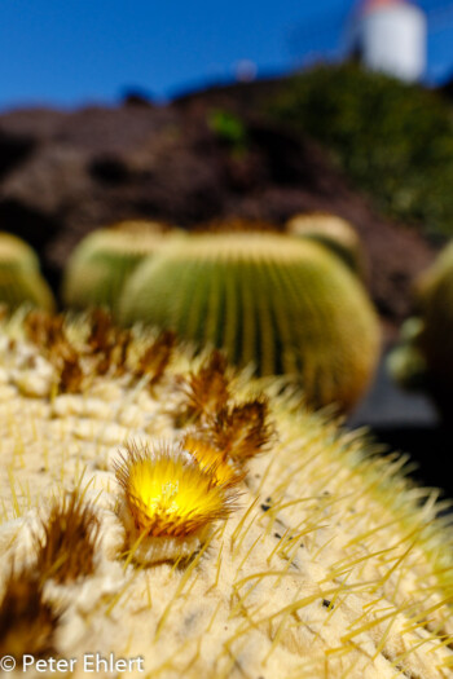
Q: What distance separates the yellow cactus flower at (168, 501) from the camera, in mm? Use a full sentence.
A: In camera coordinates, the yellow cactus flower at (168, 501) has a depth of 407 mm.
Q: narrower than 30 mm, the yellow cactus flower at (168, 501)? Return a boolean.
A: False
